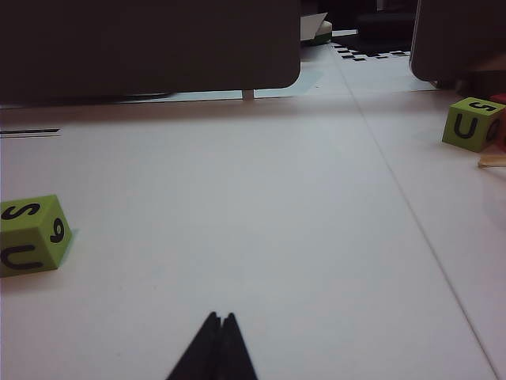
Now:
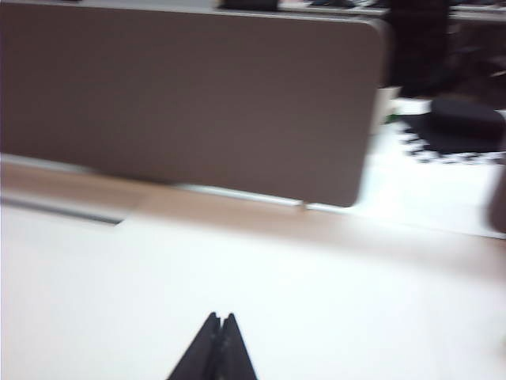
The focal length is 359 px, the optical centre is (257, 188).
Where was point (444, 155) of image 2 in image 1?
[376, 54]
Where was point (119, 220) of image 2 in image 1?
[55, 130]
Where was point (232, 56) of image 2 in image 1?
out of view
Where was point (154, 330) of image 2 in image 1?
[101, 185]
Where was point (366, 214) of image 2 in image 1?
[307, 94]
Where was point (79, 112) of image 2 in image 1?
out of view
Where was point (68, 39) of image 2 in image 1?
out of view
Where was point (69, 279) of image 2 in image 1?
[4, 170]
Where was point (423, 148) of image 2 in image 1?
[355, 53]
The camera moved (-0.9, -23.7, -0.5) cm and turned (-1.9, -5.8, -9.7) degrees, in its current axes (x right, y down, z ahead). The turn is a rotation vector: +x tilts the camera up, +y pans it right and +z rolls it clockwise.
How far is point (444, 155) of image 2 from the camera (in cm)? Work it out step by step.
Match in image 1: (376, 54)
Lens distortion: small
Without the rotation = (376, 54) rotated by (1.9, 5.8, 9.7) degrees = (443, 61)
Parallax in y = 61 - 155 = -94 px
Pixels from centre = 61 - 188 = -127 px
Depth = (focal length * move down - pixels from centre * move ahead) / parallax = (359 * (-23.7) - (-127) * (-0.5)) / (-94) = (-8508.3 - 63.5) / (-94) = -8571.8 / (-94) = 91.2 cm
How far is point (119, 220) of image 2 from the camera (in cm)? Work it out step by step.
Match in image 1: (55, 130)
Lens distortion: small
Without the rotation = (55, 130) rotated by (1.9, 5.8, 9.7) degrees = (112, 92)
Parallax in y = 92 - 220 = -128 px
Pixels from centre = 92 - 188 = -96 px
Depth = (focal length * move down - pixels from centre * move ahead) / parallax = (359 * (-23.7) - (-96) * (-0.5)) / (-128) = (-8508.3 - 48) / (-128) = -8556.3 / (-128) = 66.8 cm
